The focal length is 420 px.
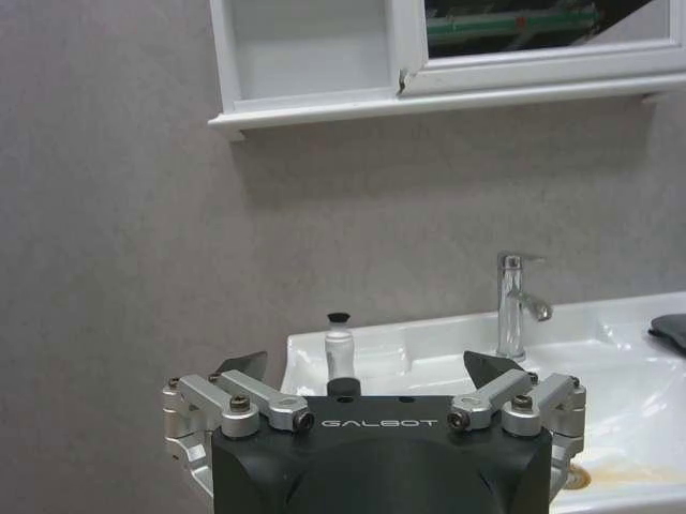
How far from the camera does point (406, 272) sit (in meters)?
0.807

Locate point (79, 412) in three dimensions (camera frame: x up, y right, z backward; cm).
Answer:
(-29.7, -52.1, -82.1)

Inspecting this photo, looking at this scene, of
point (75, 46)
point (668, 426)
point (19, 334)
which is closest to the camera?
point (668, 426)

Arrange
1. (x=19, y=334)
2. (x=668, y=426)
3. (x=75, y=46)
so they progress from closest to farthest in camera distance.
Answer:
1. (x=668, y=426)
2. (x=75, y=46)
3. (x=19, y=334)

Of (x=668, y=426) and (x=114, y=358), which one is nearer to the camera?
(x=668, y=426)

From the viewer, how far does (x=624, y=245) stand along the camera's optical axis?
81.6 centimetres

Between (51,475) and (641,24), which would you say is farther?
(51,475)

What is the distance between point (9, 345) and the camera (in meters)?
0.802

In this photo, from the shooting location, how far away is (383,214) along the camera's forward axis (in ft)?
2.599

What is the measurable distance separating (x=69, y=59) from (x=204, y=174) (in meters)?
0.309

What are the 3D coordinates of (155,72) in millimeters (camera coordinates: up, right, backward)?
(342, -340, -752)

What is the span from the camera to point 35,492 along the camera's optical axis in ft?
2.751

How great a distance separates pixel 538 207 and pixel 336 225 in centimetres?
38.8

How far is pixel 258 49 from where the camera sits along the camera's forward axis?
74.6cm

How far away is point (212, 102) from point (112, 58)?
0.194m

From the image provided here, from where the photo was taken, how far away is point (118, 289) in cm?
79.5

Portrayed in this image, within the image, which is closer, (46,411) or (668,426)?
(668,426)

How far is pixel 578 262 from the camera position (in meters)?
0.816

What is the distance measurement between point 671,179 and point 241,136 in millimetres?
816

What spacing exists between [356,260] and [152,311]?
40.0 centimetres

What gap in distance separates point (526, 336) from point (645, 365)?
19.0 centimetres

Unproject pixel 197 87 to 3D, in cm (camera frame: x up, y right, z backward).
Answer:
(31.6, -26.5, -75.7)

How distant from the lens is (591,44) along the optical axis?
2.304ft
